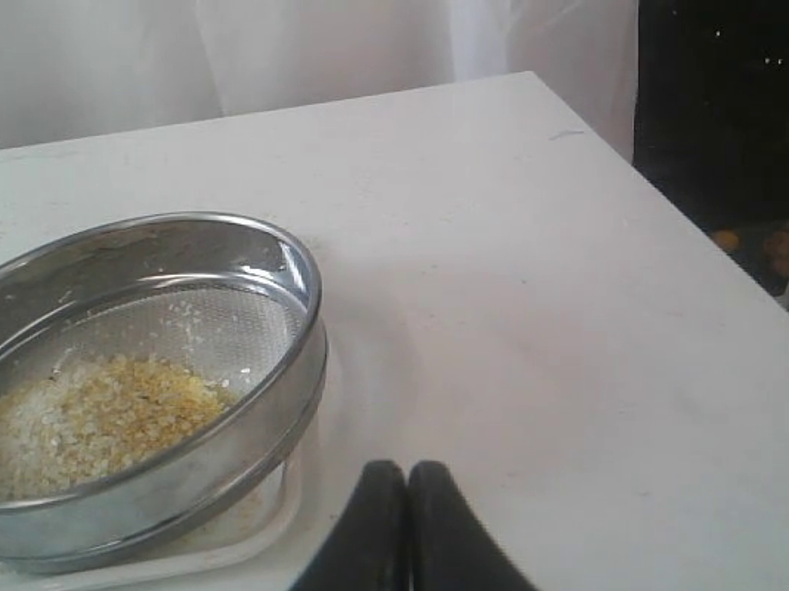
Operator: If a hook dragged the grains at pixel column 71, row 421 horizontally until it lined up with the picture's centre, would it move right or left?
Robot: right
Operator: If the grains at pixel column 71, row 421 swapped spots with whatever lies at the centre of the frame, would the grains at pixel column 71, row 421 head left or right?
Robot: right
